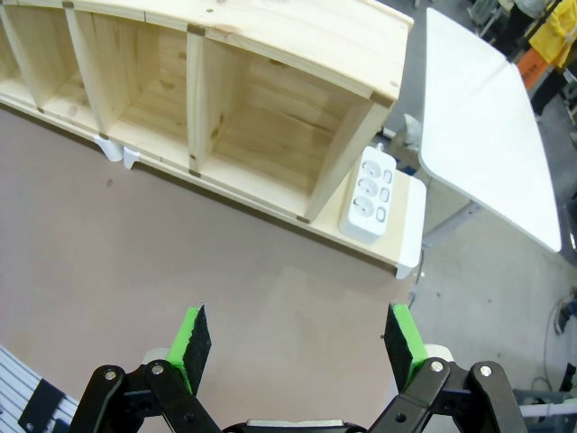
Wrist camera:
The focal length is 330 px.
Query: Width of the white power strip at <365, 212> please.
A) 4.4 centimeters
B) 7.6 centimeters
Result: B) 7.6 centimeters
Query: Depth of the white power strip at <365, 212> from the viewer?
A) 51.9 centimeters
B) 76.5 centimeters
Result: A) 51.9 centimeters
